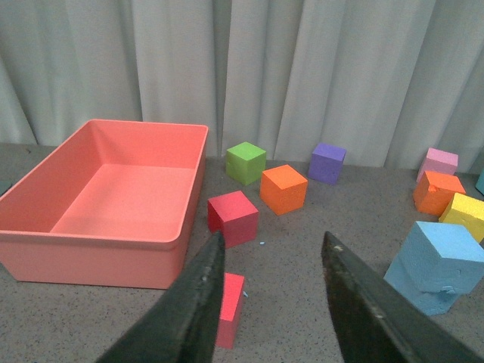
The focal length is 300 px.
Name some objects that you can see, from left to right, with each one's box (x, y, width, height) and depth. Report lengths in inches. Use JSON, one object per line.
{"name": "pink plastic bin", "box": [0, 119, 208, 170], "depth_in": 21.8}
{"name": "gray curtain", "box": [0, 0, 484, 173], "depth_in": 23.9}
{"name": "pink block", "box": [207, 191, 52, 57], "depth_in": 17.9}
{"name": "pink block", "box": [216, 273, 28, 76], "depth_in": 13.1}
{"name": "green block", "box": [225, 142, 41, 43], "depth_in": 23.8}
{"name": "orange block", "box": [260, 165, 48, 51], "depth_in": 20.4}
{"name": "purple block", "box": [308, 143, 38, 42], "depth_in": 24.7}
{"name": "light blue block", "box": [398, 222, 86, 72], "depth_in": 13.0}
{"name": "orange block", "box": [413, 171, 53, 45], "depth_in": 22.0}
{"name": "pink block", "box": [417, 147, 41, 35], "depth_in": 24.7}
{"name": "yellow block", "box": [439, 193, 45, 50], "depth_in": 19.4}
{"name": "light blue block", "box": [476, 169, 8, 25], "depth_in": 26.2}

